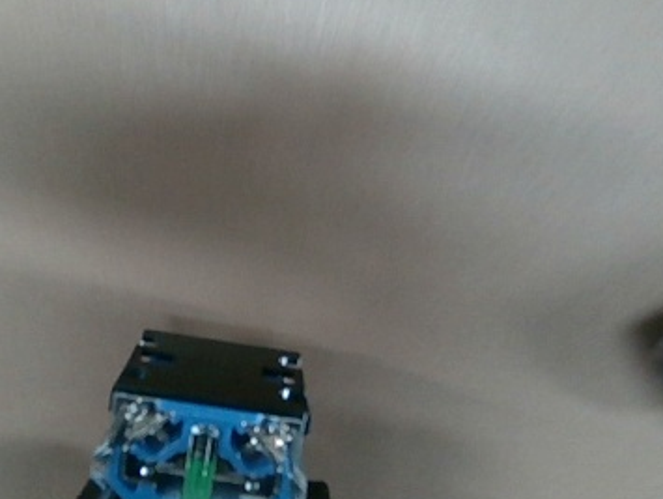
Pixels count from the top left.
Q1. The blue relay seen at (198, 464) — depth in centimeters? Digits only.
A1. 12.9

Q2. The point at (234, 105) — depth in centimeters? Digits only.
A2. 14.8

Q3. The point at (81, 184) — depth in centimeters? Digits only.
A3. 15.0

